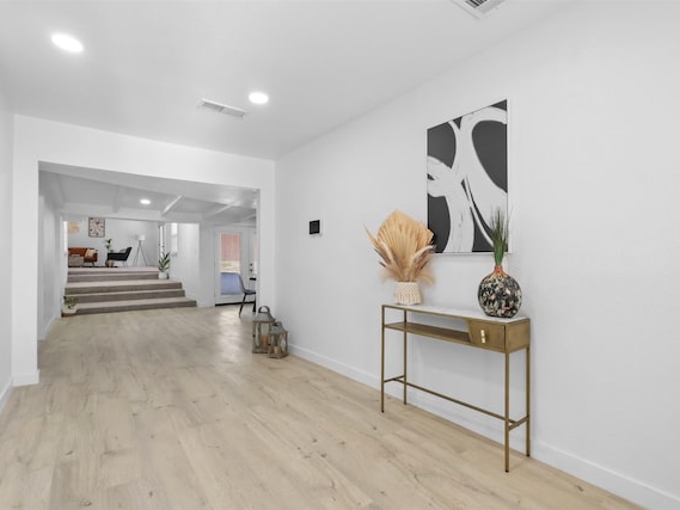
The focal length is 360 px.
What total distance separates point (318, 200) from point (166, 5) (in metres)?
2.33

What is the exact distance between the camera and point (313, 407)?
2833mm

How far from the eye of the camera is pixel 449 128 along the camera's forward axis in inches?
102

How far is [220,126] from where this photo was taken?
3.66 meters

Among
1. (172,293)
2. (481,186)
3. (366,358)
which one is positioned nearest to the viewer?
(481,186)

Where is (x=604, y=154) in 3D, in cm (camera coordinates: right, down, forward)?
(134, -51, 186)

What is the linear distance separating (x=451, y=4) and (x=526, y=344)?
1.94 metres

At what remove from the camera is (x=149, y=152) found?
400 cm

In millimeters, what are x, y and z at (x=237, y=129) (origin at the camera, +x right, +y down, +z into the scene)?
(-1067, -1301, 3774)

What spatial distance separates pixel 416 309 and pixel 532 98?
4.86 ft

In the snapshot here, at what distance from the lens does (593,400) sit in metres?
1.88

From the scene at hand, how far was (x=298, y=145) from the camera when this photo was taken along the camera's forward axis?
4326mm

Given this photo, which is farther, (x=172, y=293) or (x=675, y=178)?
(x=172, y=293)

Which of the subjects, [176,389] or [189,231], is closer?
[176,389]

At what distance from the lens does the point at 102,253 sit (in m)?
14.2

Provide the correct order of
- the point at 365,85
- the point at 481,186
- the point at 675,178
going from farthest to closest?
the point at 365,85, the point at 481,186, the point at 675,178

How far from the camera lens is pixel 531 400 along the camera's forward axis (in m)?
2.12

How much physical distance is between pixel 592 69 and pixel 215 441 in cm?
302

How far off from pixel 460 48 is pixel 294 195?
257 cm

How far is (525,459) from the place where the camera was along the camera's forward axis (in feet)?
6.86

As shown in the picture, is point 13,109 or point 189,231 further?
point 189,231

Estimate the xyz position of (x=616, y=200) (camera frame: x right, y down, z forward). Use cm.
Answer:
(137, -27, 181)

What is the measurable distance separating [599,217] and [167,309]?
28.2ft
